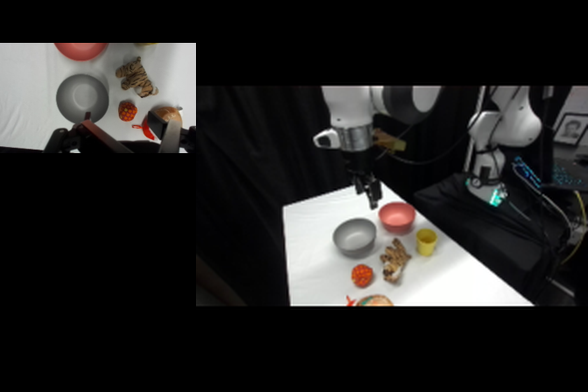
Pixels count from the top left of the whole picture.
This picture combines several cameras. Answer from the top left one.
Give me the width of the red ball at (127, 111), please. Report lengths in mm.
Something like 62 mm.
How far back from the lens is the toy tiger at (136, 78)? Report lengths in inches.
It's roughly 12.3 in from the lens.
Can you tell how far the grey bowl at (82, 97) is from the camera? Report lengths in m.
Estimated at 0.409 m.
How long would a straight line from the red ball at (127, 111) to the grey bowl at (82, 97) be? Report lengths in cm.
Just about 17.3 cm.
